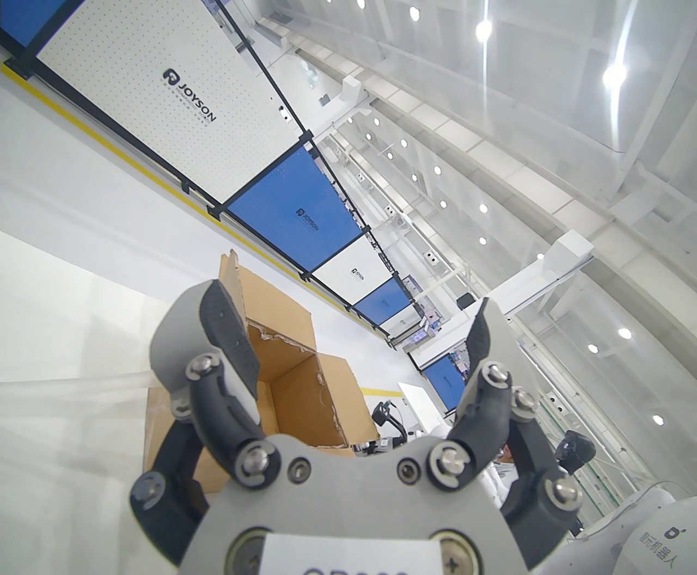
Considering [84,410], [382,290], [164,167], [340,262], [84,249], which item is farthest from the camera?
[382,290]

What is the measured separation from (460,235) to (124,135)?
8.080 m

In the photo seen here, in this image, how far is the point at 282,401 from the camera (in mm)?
641

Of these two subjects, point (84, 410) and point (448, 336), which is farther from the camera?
point (448, 336)

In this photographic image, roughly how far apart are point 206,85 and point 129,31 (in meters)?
0.488

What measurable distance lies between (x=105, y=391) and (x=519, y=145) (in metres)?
8.261

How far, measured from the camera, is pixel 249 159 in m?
2.246

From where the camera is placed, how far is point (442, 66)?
627.2 cm

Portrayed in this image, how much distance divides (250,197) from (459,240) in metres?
7.022

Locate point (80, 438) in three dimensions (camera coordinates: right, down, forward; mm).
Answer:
(-347, 190, 300)

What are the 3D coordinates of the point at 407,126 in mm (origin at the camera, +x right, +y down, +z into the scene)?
(1601, -4983, 7864)

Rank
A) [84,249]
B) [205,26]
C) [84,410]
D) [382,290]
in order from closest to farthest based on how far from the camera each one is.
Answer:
[84,410], [84,249], [205,26], [382,290]

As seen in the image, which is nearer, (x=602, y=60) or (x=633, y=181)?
(x=602, y=60)

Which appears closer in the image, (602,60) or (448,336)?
(602,60)

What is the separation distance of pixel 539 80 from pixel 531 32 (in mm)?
898

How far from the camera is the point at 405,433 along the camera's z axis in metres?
0.660

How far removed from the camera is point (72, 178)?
4.073 ft

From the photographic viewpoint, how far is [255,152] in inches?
87.59

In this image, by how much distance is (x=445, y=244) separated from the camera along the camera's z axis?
8.060 m

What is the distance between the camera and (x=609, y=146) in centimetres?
476.9

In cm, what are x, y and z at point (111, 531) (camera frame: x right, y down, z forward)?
(-28.5, 28.4, 26.8)

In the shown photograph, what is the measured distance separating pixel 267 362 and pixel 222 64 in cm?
214.3

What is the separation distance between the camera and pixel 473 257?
25.749 ft
